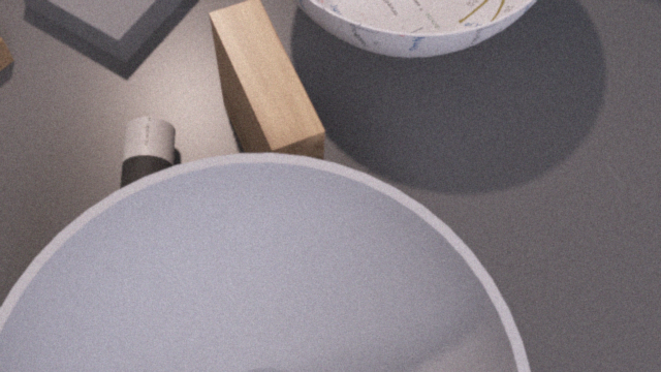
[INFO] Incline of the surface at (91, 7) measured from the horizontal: 0°
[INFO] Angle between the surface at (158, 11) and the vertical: 0°
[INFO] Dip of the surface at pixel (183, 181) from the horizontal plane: 87°
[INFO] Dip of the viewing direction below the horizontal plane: 63°
